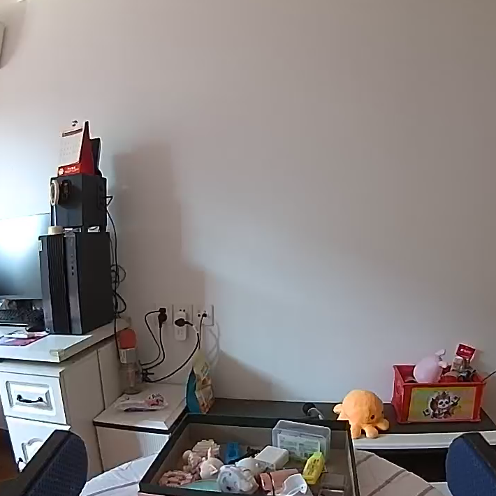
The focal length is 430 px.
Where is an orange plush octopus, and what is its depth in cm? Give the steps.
Position in the image: (361, 410)
Edge pixels: (347, 393), (379, 436)
Size in the image = √((379 − 347)² + (436 − 393)²) = 54 px
Physical size ≈ 19.0 cm
Depth = focal length × physical size / size in the image = 430 × 19.0 / 54 = 151.3 cm
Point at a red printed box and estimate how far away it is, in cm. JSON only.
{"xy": [438, 402], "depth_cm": 147.7}
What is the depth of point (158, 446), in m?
1.440
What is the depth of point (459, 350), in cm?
163.1
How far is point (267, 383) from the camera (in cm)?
176.0
